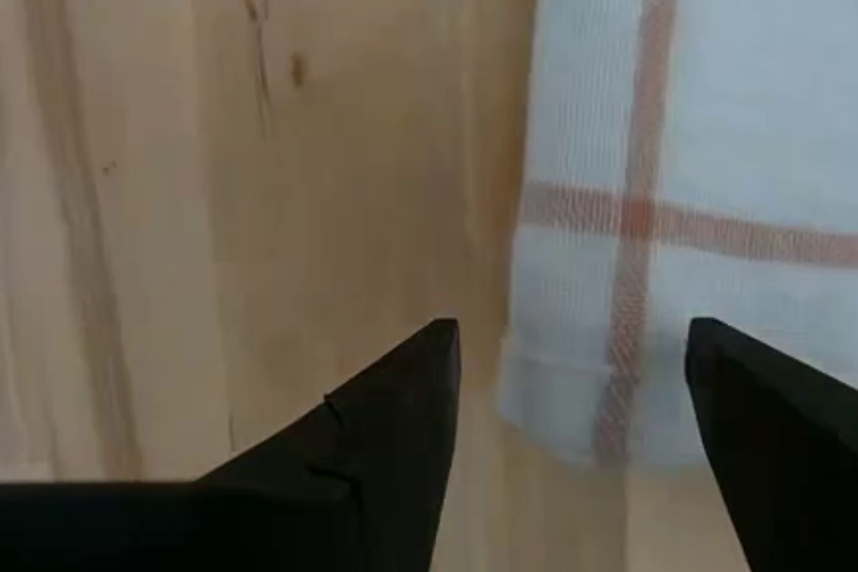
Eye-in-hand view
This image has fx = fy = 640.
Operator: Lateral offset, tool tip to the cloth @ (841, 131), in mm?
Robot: Around 52 millimetres right.
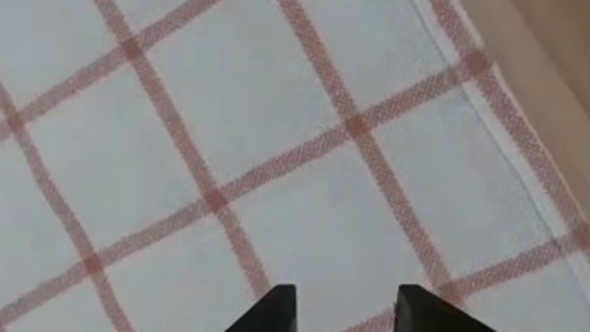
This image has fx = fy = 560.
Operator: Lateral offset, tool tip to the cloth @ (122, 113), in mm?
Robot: Around 77 millimetres left.
